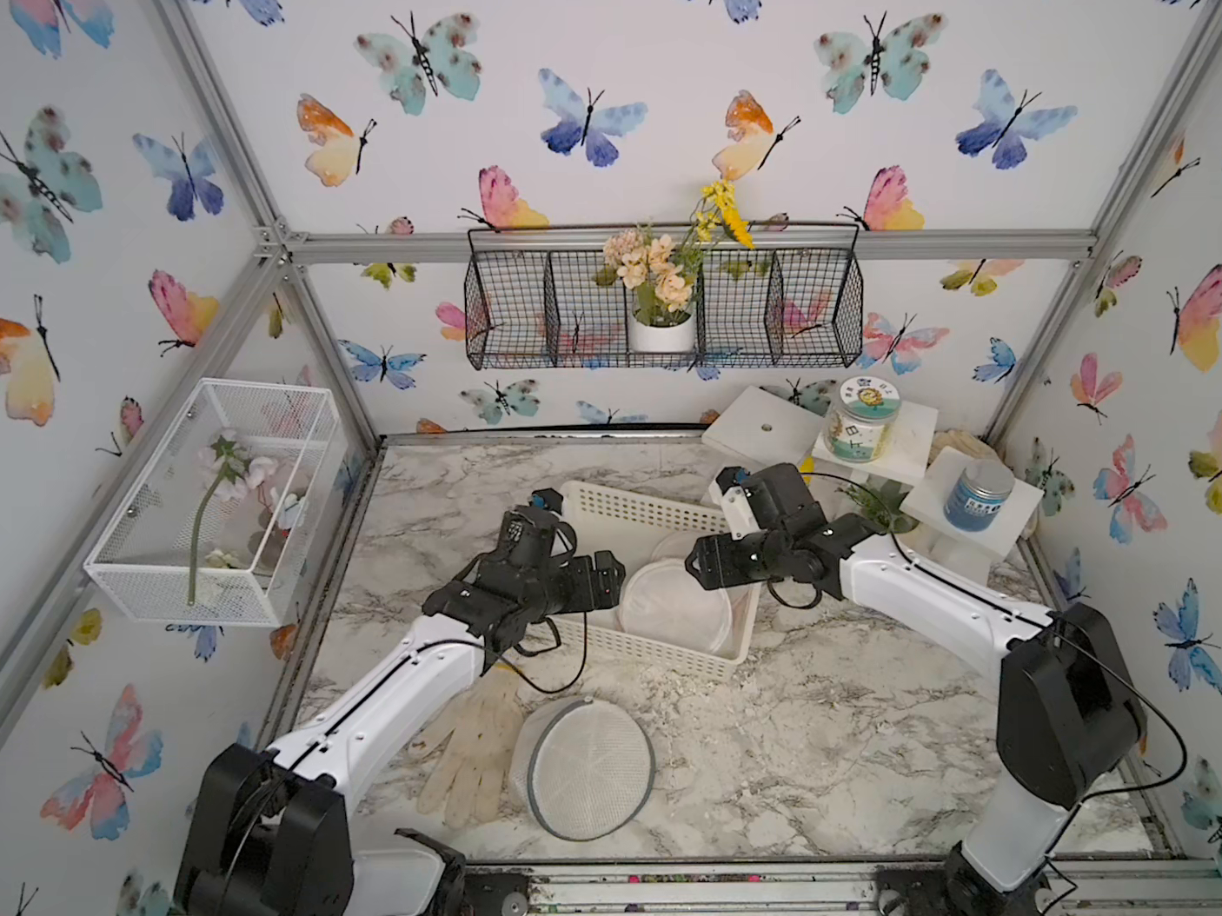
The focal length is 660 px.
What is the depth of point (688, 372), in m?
1.20
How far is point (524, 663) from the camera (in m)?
0.95
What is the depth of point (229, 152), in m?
0.84
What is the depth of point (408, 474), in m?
1.18
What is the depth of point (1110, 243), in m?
0.94
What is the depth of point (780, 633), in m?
0.98
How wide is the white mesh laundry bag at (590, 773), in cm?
15.8
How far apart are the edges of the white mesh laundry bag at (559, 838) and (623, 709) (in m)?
0.16
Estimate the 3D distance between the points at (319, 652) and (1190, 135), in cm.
136.1
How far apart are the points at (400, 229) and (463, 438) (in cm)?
41.9
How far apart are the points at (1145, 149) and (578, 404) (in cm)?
91.5
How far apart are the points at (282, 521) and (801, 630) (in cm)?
70.9
